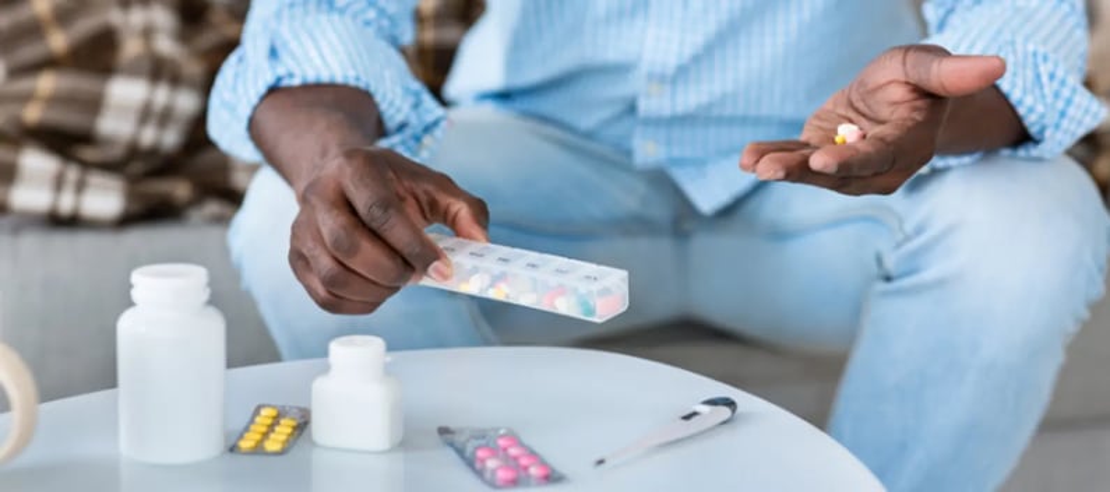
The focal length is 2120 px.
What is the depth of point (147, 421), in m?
1.22
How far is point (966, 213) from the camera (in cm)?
160.7
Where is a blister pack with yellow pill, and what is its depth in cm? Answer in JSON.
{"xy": [271, 429], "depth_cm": 126.3}
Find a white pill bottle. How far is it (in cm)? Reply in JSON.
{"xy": [171, 368], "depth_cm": 122.1}
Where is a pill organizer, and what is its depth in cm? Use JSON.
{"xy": [534, 280], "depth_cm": 125.2}
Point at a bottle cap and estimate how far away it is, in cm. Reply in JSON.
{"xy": [169, 284], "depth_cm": 119.8}
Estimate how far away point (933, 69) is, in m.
1.42
